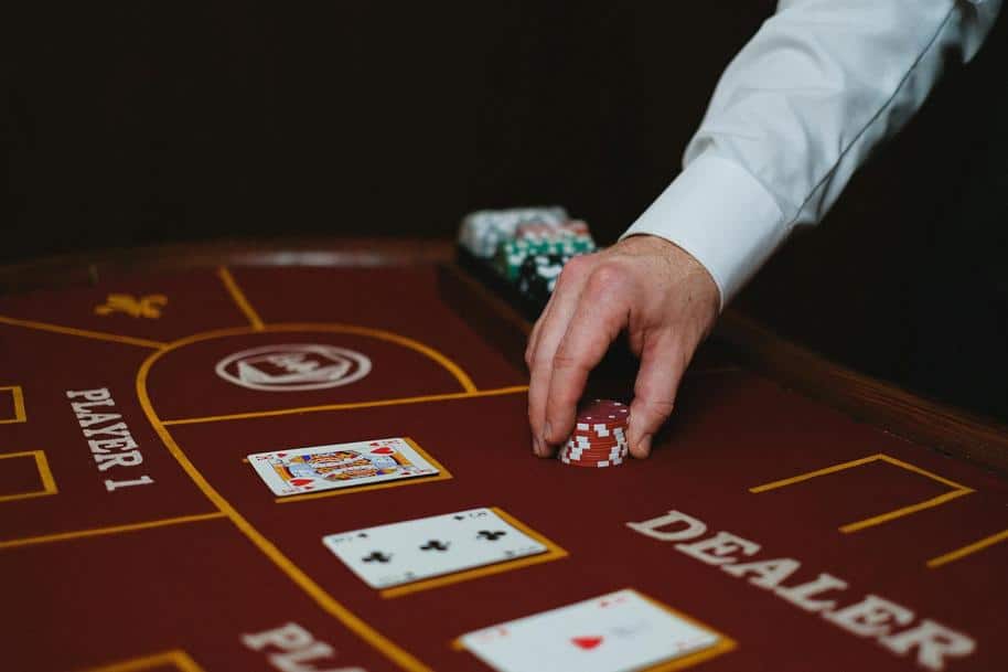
What's the distance from my viewpoint to the playing card located at (430, 546), in cm? No need to be exact. Just the number.
Answer: 66
What's the distance from my viewpoint to the shirt cuff located at (717, 221), in cm? No need to be exact. Just the number.
Answer: 82
What's the distance from my viewpoint to the spot at (858, 60), in cm? No need to be exact. Just the number.
Answer: 85
What's the distance from my viewpoint to the spot at (59, 427), in cm? No need to be exact. Just the number.
Answer: 78
What's the distance from my viewpoint to the spot at (446, 475), in cm? No need to be exact. Just the number.
Answer: 74
What's the distance from my viewpoint to the spot at (868, 55), in cm? No need to be exact. Just the number.
Answer: 86
